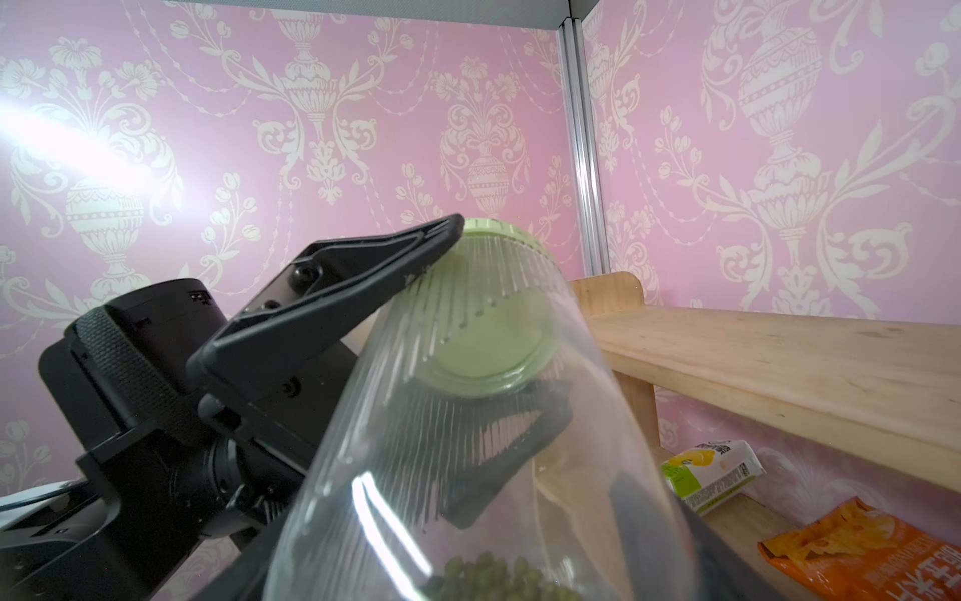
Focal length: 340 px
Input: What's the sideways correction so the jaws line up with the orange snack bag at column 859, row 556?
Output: From here, 29.8 centimeters to the right.
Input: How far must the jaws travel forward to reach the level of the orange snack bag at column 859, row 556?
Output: Estimated 9.2 centimeters.
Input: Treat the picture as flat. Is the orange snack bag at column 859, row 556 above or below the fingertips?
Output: The orange snack bag at column 859, row 556 appears below the fingertips in the picture.
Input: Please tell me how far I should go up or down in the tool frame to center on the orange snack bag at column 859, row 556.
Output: The gripper should go 20.4 centimeters down.
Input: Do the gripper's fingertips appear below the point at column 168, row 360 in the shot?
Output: Yes.
